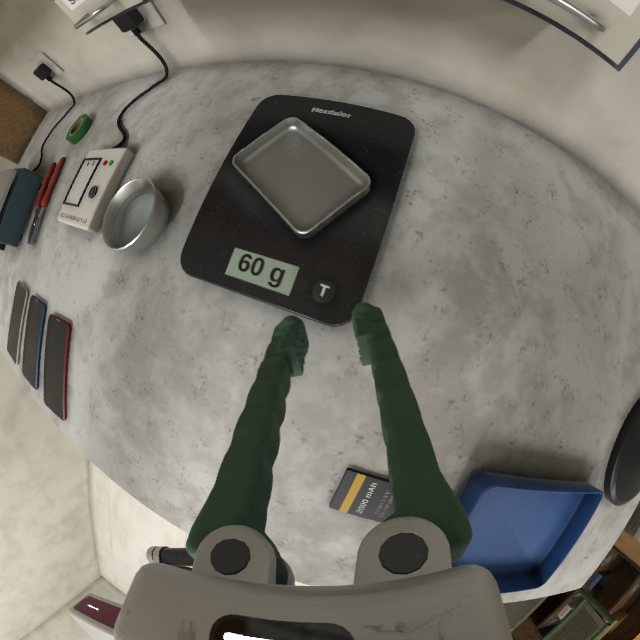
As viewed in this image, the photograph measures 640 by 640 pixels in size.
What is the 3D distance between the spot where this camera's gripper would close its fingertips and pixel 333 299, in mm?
44

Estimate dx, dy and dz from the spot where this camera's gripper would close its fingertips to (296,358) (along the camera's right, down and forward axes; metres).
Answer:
(-0.018, 0.014, -0.032)

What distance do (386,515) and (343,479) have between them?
5.9cm

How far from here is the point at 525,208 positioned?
0.213m

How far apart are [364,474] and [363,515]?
4.6 cm

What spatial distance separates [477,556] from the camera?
193 mm

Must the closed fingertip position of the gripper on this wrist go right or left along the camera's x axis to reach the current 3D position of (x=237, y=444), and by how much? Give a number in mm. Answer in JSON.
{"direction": "left", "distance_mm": 33}

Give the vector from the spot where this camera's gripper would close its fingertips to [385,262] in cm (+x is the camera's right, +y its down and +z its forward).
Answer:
(4.9, -5.4, 5.3)

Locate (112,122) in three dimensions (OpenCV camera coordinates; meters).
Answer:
(-0.349, -0.332, 0.288)

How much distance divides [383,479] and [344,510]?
0.157ft

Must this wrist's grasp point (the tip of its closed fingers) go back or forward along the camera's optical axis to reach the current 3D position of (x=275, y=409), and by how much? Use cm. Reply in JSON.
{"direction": "back", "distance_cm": 7.2}

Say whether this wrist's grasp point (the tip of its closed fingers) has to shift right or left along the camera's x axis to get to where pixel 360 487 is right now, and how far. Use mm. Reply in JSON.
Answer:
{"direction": "right", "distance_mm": 30}

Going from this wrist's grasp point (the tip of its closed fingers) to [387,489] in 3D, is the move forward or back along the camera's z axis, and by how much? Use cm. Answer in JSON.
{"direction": "forward", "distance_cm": 3.7}

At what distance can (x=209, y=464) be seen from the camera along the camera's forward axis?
235mm

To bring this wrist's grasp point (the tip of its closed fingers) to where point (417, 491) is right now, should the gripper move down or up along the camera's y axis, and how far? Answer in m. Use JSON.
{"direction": "down", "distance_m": 0.033}

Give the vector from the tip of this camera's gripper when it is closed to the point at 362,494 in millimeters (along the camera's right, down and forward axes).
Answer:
(32, 150, 39)

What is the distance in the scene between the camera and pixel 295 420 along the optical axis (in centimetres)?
22.8

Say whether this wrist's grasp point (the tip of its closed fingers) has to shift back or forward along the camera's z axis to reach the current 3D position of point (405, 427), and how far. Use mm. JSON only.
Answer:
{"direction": "back", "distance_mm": 100}

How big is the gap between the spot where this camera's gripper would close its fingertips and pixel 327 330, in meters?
0.056

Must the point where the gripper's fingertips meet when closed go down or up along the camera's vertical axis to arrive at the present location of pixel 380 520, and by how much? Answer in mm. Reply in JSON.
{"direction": "down", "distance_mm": 181}
